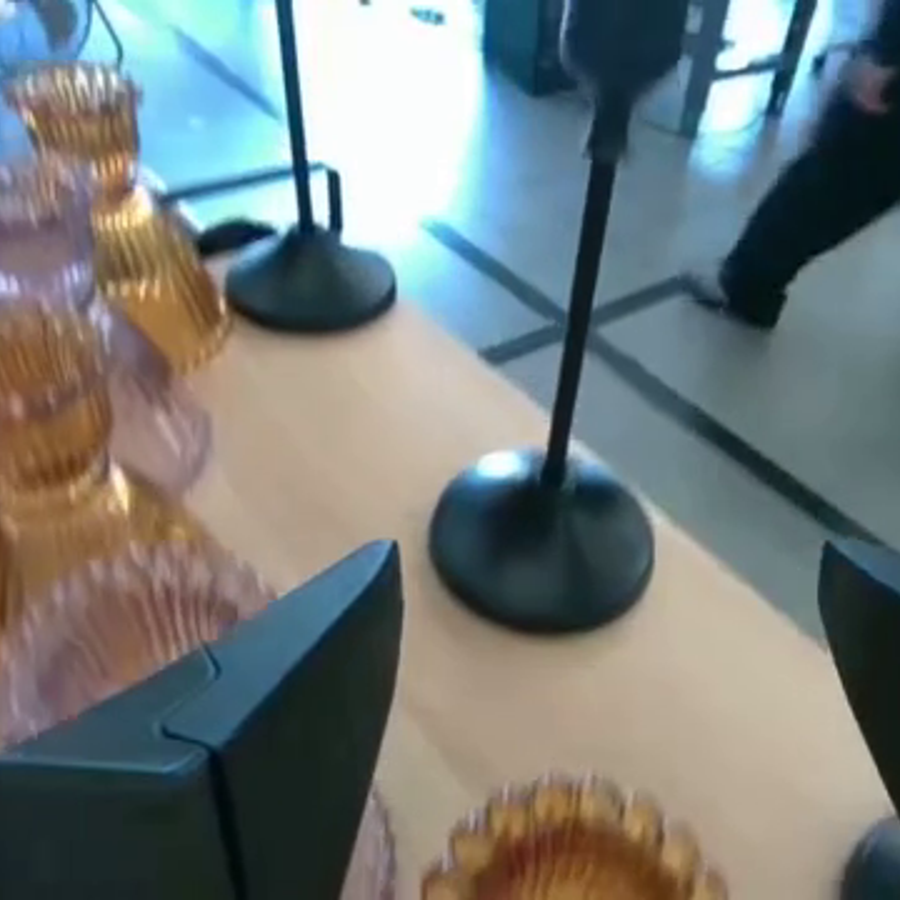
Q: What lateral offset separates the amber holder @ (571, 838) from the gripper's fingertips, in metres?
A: 0.008 left
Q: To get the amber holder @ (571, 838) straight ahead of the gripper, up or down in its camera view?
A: down
